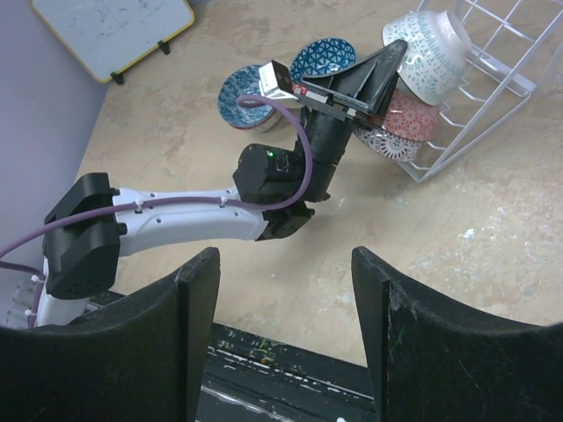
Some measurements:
Question: Estimate the camera's range to pixel [237, 113]. No need to be exact.
Answer: 0.63 meters

Question: Let me know the depth of pixel [410, 228]. No need to be exact.
Answer: 0.50 meters

Question: Estimate how far from the lens pixel [23, 298] is. No need to be exact.
Answer: 0.77 meters

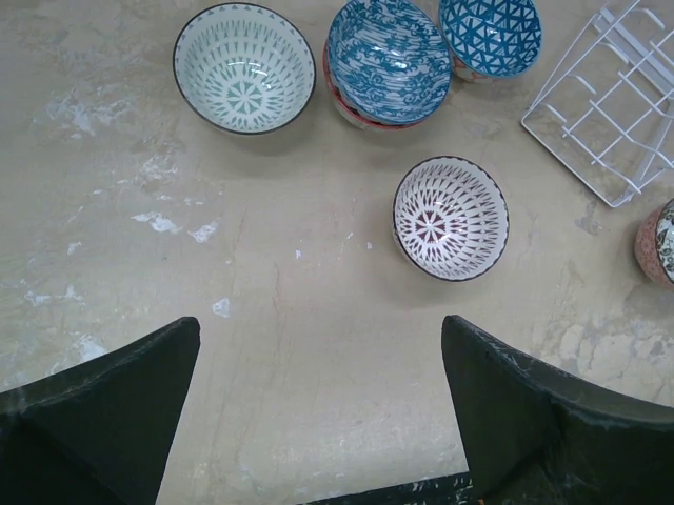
Question: Estimate the camera's range to pixel [129, 229]. No need to be exact.
Answer: 0.36 meters

Question: Let me know the depth of pixel [314, 305]. No need to be exact.
Answer: 0.39 meters

Question: Estimate how far from the lens pixel [88, 340] is. No need to be exact.
Answer: 0.34 meters

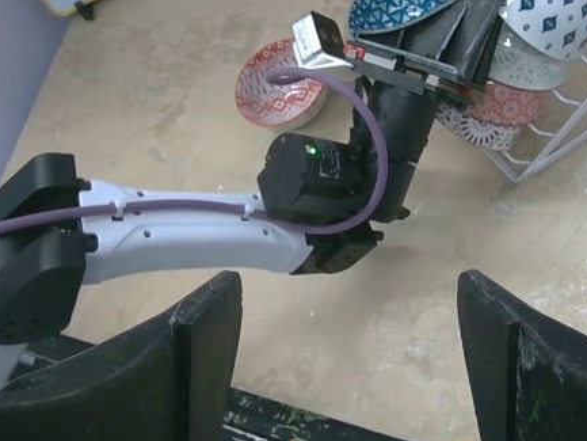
Question: Estimate the camera's range to pixel [533, 114]. No need to be exact.
Answer: 0.46 meters

Question: Let me know the depth of pixel [532, 304]. No need to be exact.
Answer: 0.48 meters

Question: Estimate how far from the lens pixel [95, 288] is. No need to be exact.
Answer: 0.72 meters

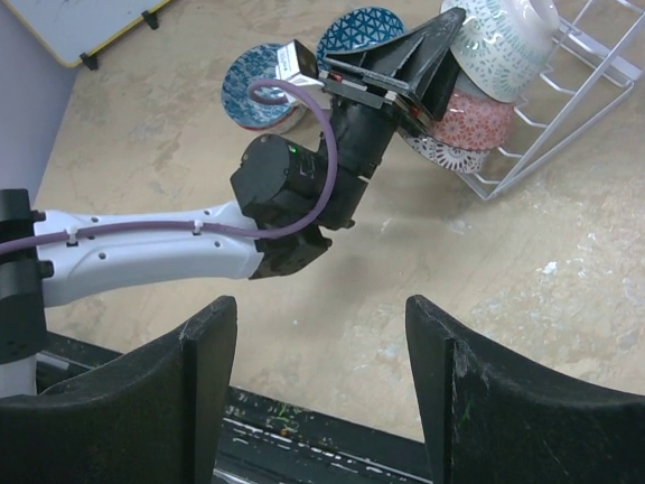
Question: Estimate the camera's range to pixel [590, 380]. No need to be exact.
Answer: 0.42 meters

Question: Let me know the depth of pixel [251, 54]. No need to be exact.
Answer: 0.60 meters

Question: Estimate how far from the lens pixel [520, 475] is. No need to be exact.
Answer: 0.06 meters

